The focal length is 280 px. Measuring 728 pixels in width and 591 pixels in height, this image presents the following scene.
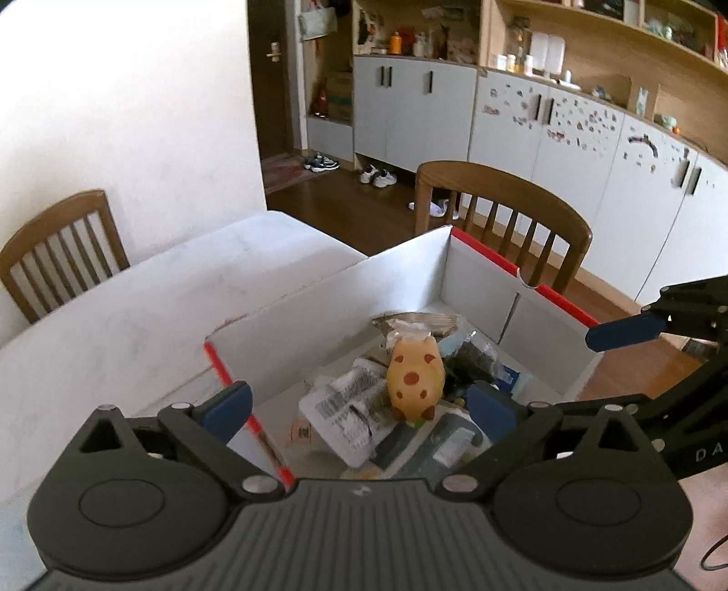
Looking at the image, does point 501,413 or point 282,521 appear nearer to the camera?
point 282,521

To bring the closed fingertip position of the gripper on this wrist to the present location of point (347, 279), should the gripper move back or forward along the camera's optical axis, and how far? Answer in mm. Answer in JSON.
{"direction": "forward", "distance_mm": 125}

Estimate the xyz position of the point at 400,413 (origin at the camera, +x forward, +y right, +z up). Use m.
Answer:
(0.226, 0.035, -0.085)

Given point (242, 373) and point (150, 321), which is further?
point (150, 321)

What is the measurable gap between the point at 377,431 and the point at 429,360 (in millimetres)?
74

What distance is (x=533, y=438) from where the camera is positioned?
65mm

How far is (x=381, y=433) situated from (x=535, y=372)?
0.203 metres

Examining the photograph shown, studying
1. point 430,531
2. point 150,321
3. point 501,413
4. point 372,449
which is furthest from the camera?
point 150,321

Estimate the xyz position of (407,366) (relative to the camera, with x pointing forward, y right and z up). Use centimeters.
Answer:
(23.2, 4.1, -4.5)

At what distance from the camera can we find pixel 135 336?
302 millimetres

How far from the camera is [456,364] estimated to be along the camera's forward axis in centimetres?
26.6

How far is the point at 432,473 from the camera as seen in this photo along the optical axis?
0.595ft

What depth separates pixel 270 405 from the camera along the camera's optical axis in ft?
0.864

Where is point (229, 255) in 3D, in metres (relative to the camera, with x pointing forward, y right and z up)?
(0.398, -0.197, 0.085)

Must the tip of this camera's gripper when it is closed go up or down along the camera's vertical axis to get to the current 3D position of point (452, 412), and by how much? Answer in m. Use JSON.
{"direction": "down", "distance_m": 0.050}

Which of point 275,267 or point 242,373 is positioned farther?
point 275,267

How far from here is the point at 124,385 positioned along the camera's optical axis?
0.256m

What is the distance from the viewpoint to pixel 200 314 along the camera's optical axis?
0.326 meters

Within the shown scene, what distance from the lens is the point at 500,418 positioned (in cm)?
9.2

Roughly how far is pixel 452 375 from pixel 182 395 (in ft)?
0.926

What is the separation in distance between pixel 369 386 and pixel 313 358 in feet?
0.219

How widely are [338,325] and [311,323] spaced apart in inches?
1.28

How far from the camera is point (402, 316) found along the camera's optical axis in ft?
0.997

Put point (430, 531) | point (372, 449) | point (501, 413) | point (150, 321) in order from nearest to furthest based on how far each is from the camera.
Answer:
point (430, 531)
point (501, 413)
point (372, 449)
point (150, 321)

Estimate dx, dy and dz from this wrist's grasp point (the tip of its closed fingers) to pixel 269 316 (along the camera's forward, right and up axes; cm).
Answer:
(9.2, -7.1, 3.1)

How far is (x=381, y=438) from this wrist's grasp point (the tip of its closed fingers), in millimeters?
117

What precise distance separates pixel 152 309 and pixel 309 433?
0.295m
